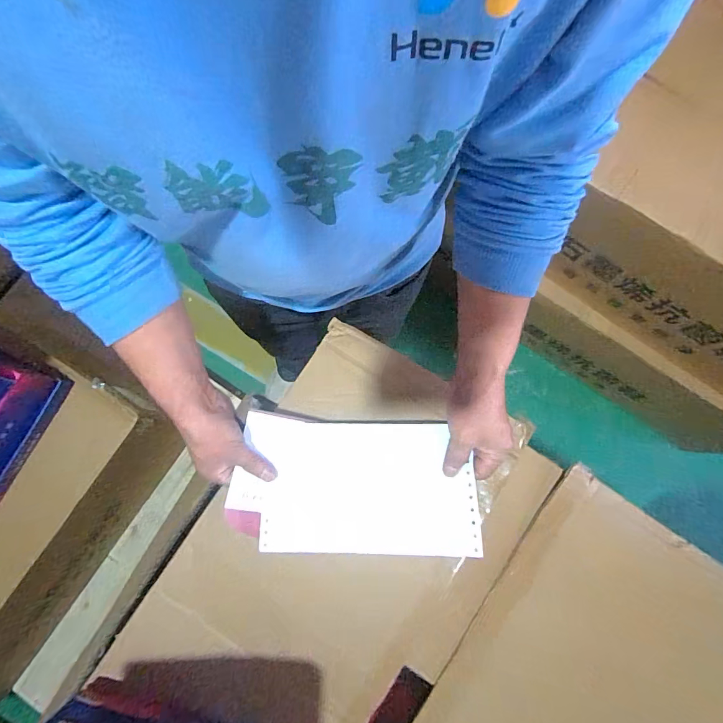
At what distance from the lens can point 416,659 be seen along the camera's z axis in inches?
17.57

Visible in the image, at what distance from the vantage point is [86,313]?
1.081ft

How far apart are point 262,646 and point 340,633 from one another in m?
0.101

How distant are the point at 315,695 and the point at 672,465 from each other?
1.351m

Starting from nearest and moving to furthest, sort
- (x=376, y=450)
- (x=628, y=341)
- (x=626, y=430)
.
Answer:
1. (x=376, y=450)
2. (x=628, y=341)
3. (x=626, y=430)

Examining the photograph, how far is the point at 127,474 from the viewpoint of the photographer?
38.33 inches

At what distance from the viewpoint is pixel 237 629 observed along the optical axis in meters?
0.481

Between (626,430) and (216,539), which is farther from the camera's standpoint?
(626,430)

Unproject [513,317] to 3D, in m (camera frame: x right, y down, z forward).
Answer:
(0.143, -0.041, 0.356)

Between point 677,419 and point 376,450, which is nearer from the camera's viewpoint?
point 376,450

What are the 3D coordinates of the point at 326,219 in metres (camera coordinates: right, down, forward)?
(-0.024, -0.097, 0.259)

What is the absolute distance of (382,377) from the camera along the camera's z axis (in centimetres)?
52.3

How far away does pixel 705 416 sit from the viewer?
1128mm

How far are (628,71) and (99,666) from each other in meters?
0.748

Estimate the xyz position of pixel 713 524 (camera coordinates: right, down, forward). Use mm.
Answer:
(1066, 495, 1146)

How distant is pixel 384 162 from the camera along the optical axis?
22.5 cm

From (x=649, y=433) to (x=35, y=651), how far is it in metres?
1.994

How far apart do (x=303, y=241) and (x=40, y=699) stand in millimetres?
1514

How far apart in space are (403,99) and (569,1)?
83 mm

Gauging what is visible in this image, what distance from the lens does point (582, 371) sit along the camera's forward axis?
1.243m

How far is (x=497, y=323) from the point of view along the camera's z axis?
0.361 m

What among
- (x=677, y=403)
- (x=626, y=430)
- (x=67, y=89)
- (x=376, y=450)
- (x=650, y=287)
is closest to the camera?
(x=67, y=89)

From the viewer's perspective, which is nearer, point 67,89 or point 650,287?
point 67,89
